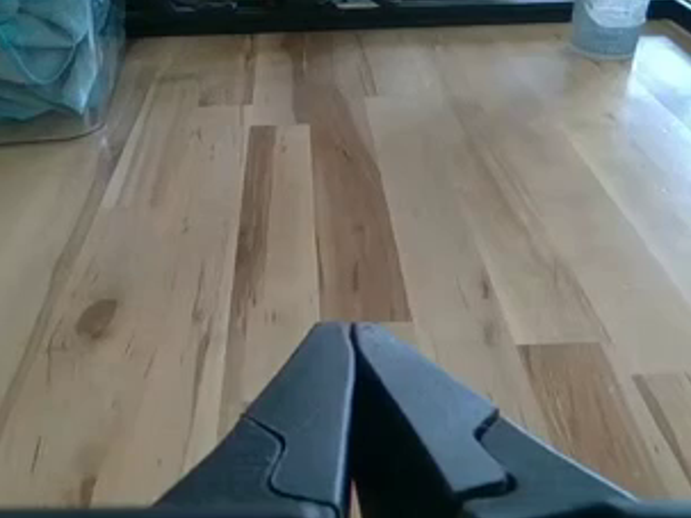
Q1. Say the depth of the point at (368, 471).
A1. Close to 9.0 cm.

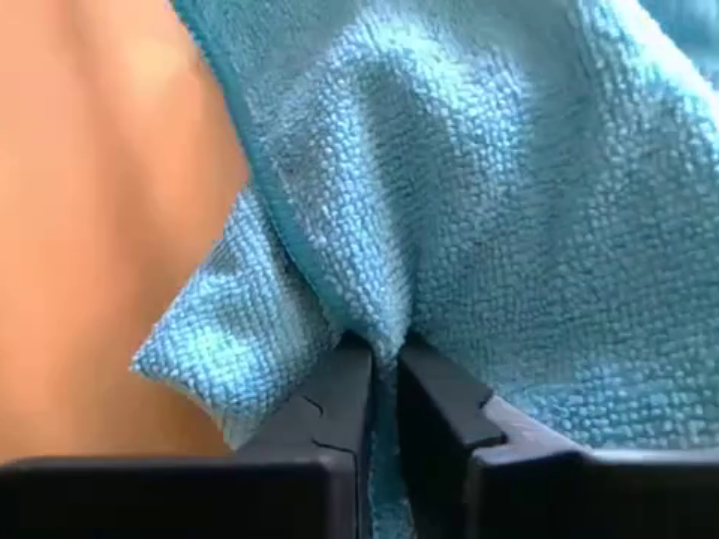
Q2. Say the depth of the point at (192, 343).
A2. Close to 9.4 cm.

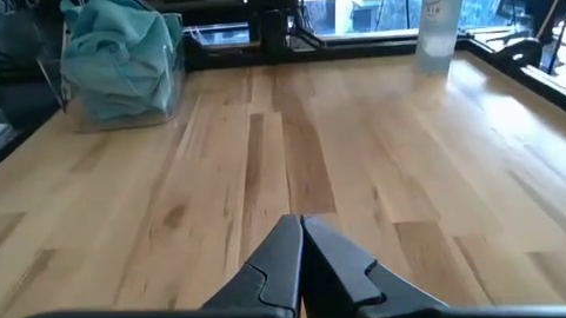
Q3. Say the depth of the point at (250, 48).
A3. Close to 78.7 cm.

